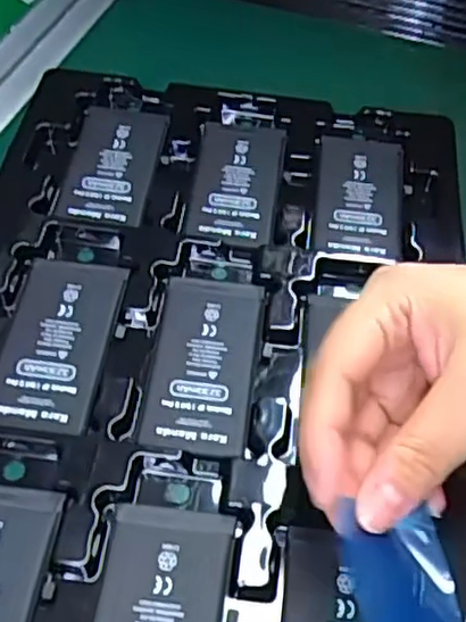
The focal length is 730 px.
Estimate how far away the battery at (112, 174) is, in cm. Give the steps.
Edges: (129, 109), (96, 223)
Real size ≈ 6.0 cm
Apparent size = √((129 - 96)² + (223 - 109)²) = 119 px
Depth = focal length · real size / apparent size = 730 · 6.0 / 119 = 36.8 cm
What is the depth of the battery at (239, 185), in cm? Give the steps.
Edges: (246, 128), (225, 243)
Real size ≈ 6.0 cm
Apparent size = √((246 - 225)² + (243 - 128)²) = 117 px
Depth = focal length · real size / apparent size = 730 · 6.0 / 117 = 37.4 cm
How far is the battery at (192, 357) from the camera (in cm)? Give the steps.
Edges: (213, 281), (189, 452)
Real size ≈ 7.3 cm
Apparent size = √((213 - 189)² + (452 - 281)²) = 173 px
Depth = focal length · real size / apparent size = 730 · 7.3 / 173 = 30.8 cm
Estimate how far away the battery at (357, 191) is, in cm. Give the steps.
Edges: (357, 139), (357, 256)
Real size ≈ 5.9 cm
Apparent size = 256 - 139 = 117 px
Depth = focal length · real size / apparent size = 730 · 5.9 / 117 = 36.8 cm
